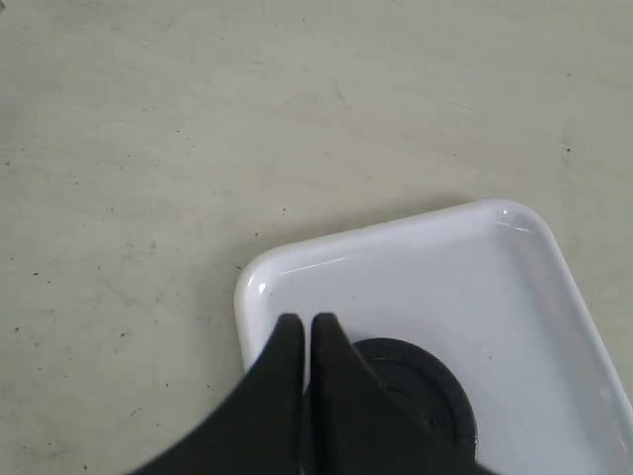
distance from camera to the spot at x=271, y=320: 27.9 centimeters
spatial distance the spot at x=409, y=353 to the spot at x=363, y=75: 19.4 centimeters
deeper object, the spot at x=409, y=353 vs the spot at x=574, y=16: the spot at x=574, y=16
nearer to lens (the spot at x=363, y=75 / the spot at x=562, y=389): the spot at x=562, y=389
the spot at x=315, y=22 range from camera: 36.4 centimeters
